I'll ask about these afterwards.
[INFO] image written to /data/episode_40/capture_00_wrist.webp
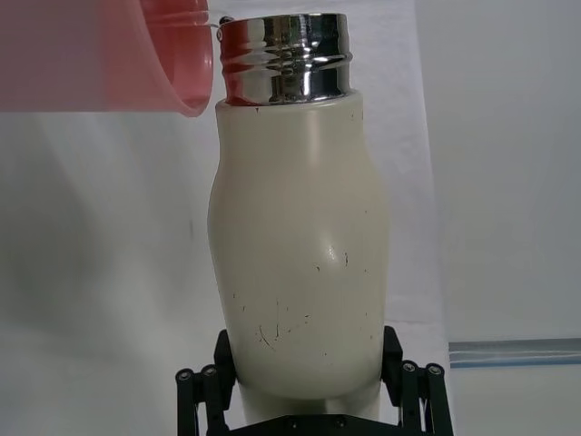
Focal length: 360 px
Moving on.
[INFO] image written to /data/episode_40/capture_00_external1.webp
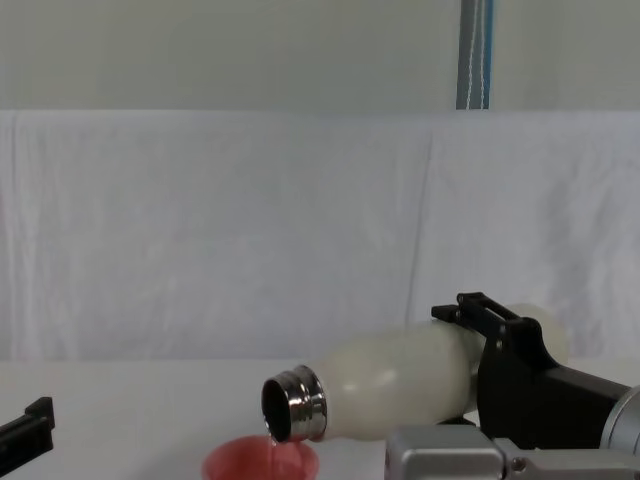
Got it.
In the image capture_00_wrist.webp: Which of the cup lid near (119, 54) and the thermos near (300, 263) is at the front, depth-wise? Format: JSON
{"value": "cup lid"}
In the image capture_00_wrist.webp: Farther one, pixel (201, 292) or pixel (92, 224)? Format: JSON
{"value": "pixel (201, 292)"}
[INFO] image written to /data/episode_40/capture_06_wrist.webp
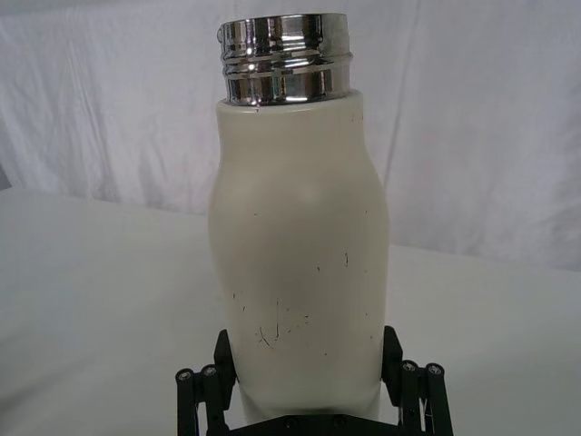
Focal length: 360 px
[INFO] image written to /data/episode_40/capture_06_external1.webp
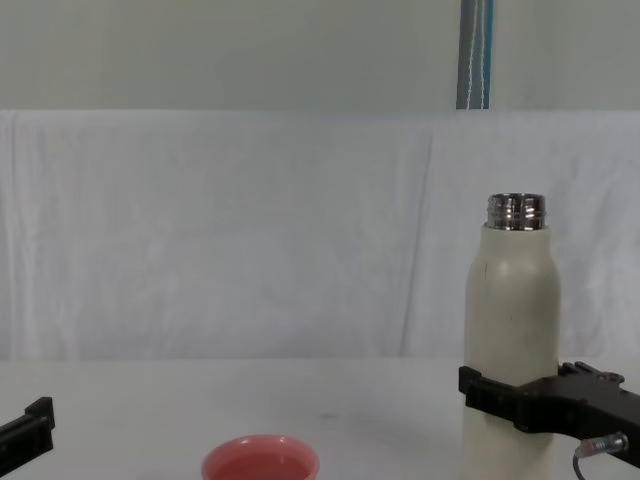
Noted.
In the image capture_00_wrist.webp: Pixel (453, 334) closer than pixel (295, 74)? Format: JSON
{"value": false}
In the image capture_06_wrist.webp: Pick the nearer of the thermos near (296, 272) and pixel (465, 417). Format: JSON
{"value": "thermos near (296, 272)"}
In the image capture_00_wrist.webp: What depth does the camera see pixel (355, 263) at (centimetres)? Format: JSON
{"value_cm": 11.9}
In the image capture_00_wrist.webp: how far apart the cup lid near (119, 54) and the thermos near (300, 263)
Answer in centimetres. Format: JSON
{"value_cm": 7.7}
